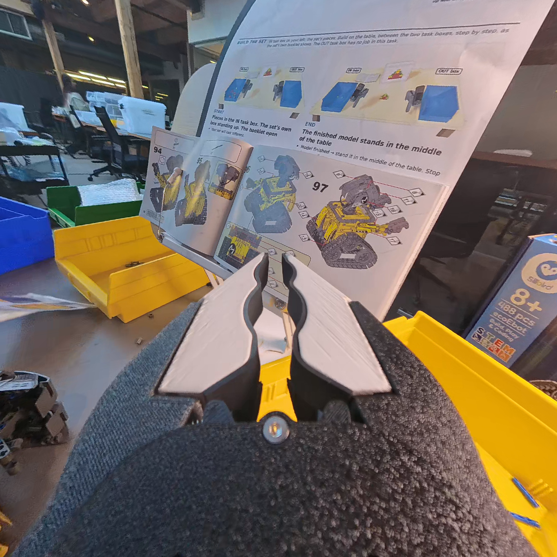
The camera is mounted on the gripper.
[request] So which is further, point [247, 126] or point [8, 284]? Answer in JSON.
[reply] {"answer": "point [8, 284]"}
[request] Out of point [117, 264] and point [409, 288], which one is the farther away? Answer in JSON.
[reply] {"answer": "point [409, 288]"}
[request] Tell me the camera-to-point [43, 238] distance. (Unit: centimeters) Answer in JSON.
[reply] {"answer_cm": 49.5}
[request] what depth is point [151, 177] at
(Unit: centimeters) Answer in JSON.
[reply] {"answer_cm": 33.7}
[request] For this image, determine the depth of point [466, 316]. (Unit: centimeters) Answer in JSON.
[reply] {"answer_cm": 165.7}
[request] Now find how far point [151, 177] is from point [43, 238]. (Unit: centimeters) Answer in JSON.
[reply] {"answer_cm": 35.9}
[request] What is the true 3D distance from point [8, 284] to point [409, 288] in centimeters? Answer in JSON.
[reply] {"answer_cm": 216.0}
